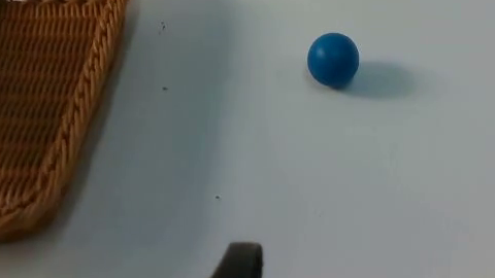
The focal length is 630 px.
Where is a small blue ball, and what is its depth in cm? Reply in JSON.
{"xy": [331, 59], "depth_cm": 49.7}
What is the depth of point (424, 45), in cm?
55.5
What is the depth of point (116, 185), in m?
0.47
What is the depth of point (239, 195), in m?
0.46
